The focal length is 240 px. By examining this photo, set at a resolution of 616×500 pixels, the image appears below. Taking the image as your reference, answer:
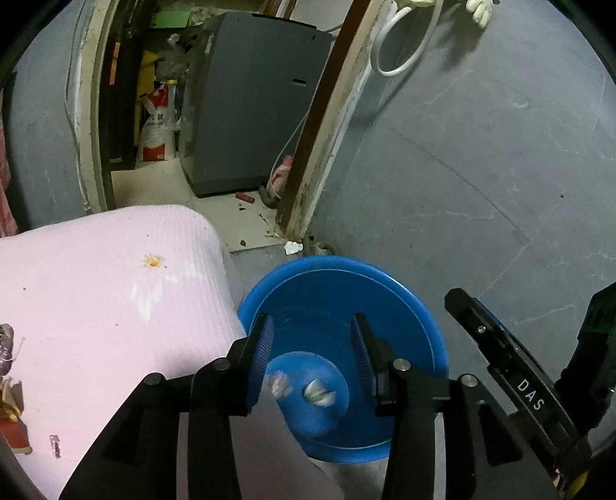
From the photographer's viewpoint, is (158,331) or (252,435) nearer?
(252,435)

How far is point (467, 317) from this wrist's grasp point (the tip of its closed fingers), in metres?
0.108

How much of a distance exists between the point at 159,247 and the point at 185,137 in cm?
114.2

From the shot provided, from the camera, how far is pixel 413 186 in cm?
62.0

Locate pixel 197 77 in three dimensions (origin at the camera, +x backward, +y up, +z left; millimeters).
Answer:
(-700, 779, 481)

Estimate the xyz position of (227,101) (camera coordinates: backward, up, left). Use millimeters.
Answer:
(-729, 613, 318)

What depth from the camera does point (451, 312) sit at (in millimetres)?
143

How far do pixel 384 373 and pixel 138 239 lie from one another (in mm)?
186

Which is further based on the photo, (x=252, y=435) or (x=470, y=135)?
(x=470, y=135)

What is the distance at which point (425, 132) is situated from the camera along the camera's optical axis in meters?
0.541

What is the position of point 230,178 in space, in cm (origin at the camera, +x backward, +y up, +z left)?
(-102.2, 37.9, 37.0)

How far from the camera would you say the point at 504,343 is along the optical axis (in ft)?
0.324

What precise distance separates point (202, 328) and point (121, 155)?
1.458m

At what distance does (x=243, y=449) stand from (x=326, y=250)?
870 millimetres

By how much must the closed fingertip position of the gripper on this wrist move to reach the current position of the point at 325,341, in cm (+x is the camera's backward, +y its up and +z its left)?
(-33.2, -13.3, -3.2)

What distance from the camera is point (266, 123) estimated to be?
0.895 m

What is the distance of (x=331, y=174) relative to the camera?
802 mm

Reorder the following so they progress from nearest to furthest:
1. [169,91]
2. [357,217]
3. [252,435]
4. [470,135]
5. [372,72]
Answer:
1. [252,435]
2. [470,135]
3. [372,72]
4. [357,217]
5. [169,91]

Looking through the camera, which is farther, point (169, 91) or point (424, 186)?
point (169, 91)

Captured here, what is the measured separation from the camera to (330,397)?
0.439 meters

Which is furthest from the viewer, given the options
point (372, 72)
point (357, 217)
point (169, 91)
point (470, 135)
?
point (169, 91)

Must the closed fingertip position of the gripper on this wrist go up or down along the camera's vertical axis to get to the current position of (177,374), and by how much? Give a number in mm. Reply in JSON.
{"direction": "down", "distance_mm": 25}

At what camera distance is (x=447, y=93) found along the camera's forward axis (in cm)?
43.9

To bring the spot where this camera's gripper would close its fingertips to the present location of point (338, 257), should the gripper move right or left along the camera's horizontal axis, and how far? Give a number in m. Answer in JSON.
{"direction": "right", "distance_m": 0.042}

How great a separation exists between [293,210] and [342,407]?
0.715m

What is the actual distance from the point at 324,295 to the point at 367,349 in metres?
0.285

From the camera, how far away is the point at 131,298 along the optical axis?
11.6cm
